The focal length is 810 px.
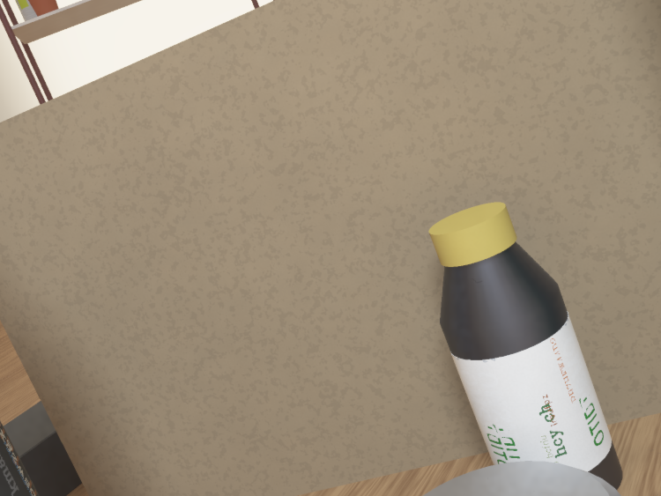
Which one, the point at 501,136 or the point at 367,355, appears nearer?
the point at 501,136

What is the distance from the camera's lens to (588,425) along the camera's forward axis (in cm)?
30.0

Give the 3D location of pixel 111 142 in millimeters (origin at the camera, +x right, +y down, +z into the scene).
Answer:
(-99, -48, 364)

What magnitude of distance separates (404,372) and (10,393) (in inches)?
24.05

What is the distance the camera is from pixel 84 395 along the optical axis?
0.409 meters

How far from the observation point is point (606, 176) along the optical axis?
322 mm

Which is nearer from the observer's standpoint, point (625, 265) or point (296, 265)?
point (625, 265)

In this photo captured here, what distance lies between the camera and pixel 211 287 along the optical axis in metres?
0.375

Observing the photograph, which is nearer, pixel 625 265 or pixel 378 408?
pixel 625 265

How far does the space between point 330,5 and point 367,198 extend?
3.19 inches

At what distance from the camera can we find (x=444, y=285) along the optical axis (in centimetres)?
30.5

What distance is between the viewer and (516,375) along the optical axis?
0.291m

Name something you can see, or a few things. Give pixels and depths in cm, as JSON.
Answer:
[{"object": "bottle", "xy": [517, 348], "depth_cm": 28.8}]

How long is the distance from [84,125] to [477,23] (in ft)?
0.587

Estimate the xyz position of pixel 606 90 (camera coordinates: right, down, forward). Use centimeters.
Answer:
(10.7, -6.1, 31.3)

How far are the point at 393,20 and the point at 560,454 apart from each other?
17.9 centimetres

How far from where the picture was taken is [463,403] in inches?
14.38

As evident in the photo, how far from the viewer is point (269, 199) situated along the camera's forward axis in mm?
356
